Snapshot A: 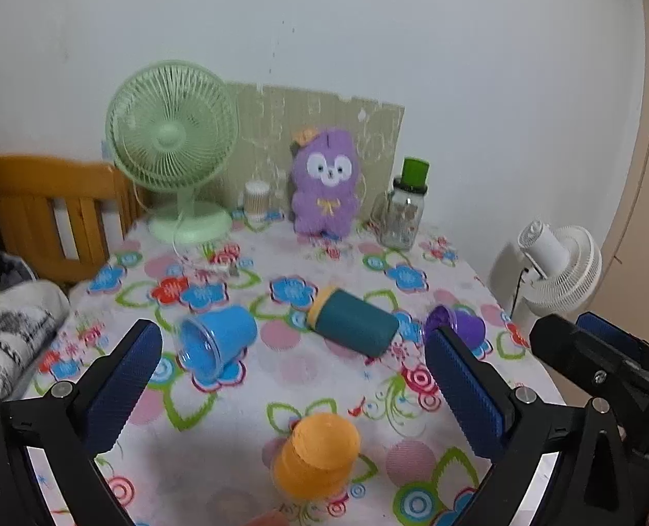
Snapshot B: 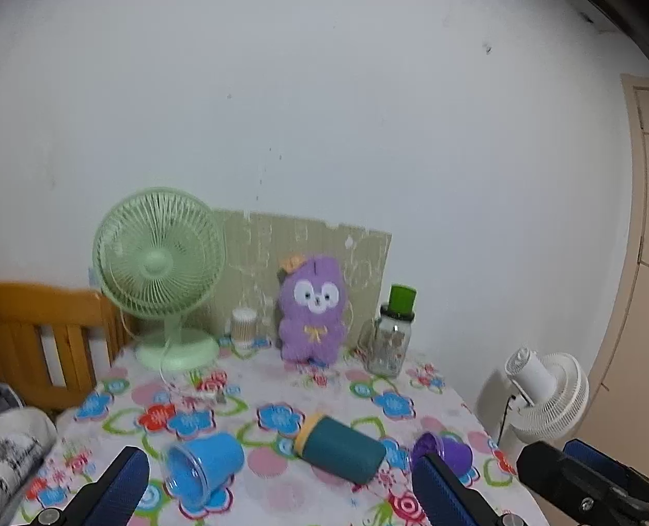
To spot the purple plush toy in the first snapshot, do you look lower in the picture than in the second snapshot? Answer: No
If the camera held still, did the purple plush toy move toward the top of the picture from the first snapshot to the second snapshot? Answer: No
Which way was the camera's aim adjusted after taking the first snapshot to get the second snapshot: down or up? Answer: Up
